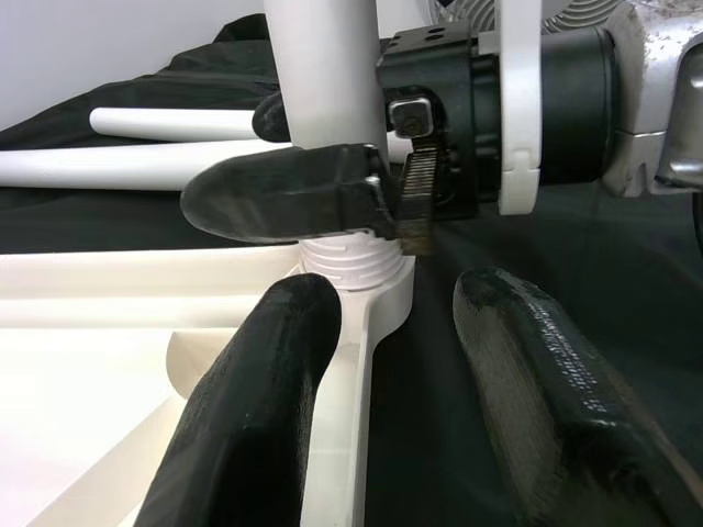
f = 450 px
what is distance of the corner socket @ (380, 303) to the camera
about 18.6 centimeters

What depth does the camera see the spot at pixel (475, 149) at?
about 12.9 centimeters

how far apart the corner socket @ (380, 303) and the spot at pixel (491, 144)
about 8.3 centimeters

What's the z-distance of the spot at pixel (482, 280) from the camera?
about 8.9 centimeters

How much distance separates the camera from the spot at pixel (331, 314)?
about 8.7 centimeters

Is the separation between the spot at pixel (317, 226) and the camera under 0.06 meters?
no

